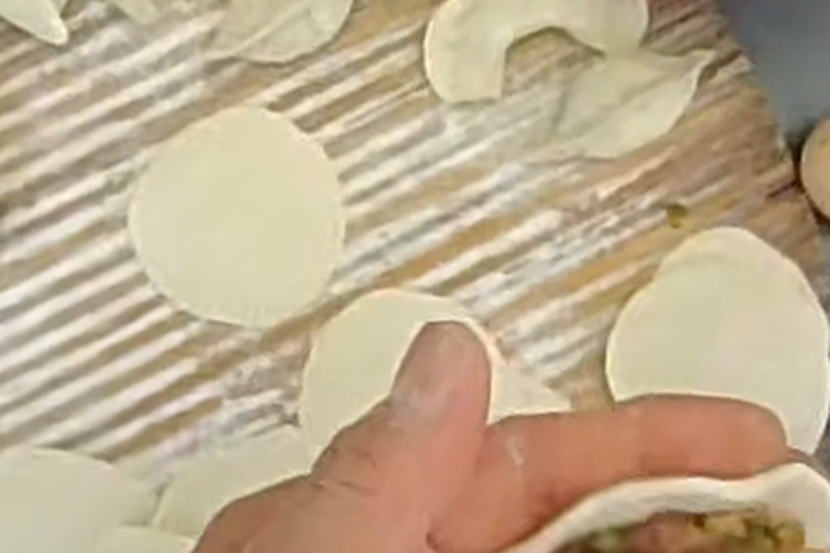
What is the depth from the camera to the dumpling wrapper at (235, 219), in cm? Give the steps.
Opposite edges: (244, 106), (245, 331)
Real span across the line of sight: about 6.7 cm
Apparent span = sqrt((245 - 244)^2 + (331 - 106)^2) = 225 px
Focal length: about 1430 px
Depth = focal length * real span / apparent span = 1430 * 6.7 / 225 = 42.6 cm
